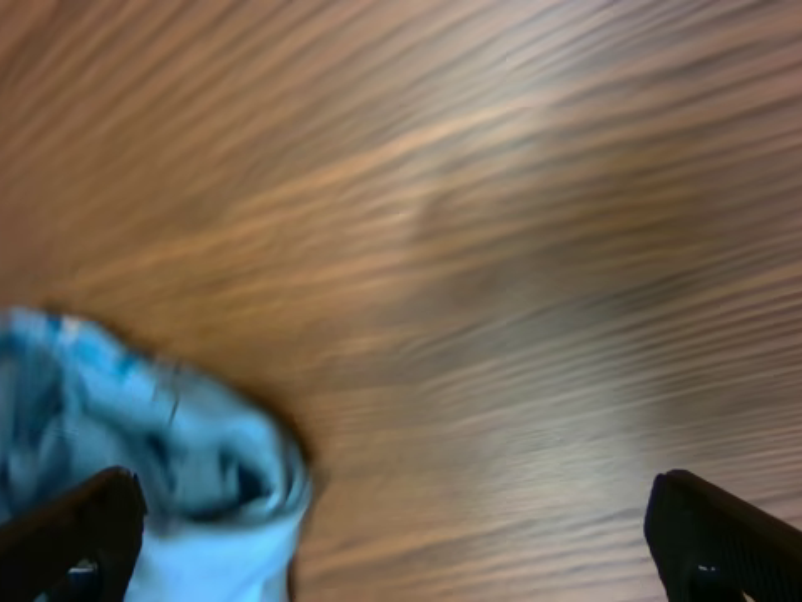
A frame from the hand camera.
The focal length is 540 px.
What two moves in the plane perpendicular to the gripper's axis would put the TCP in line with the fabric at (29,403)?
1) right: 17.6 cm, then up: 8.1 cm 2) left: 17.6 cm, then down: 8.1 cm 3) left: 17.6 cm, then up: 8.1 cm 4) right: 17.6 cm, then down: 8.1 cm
2) left: 17.6 cm, then down: 8.1 cm
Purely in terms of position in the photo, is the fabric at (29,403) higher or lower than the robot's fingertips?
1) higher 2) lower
1) higher
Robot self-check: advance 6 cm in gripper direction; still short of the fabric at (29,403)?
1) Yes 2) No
1) Yes
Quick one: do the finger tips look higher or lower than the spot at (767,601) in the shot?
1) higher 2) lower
1) higher
